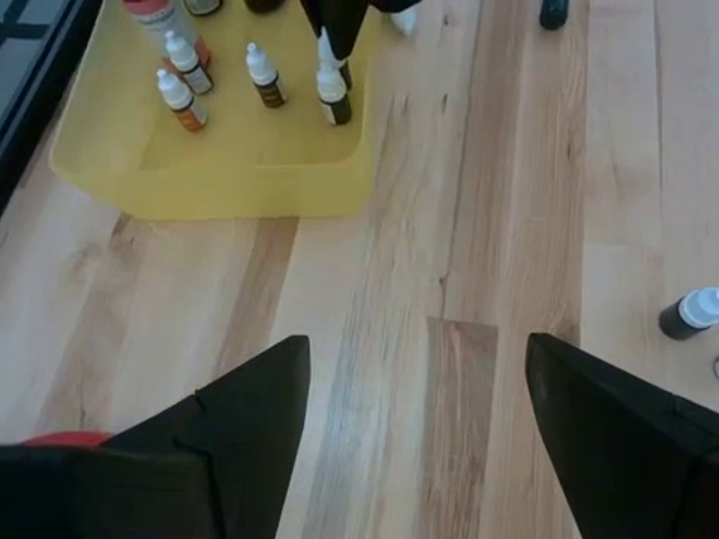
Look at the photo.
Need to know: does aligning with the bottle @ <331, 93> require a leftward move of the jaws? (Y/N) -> Y.
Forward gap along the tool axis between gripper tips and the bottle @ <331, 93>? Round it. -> I'd say 24 cm.
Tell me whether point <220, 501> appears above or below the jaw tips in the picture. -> In the picture, point <220, 501> is below the jaw tips.
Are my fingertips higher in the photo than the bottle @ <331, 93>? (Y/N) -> N.
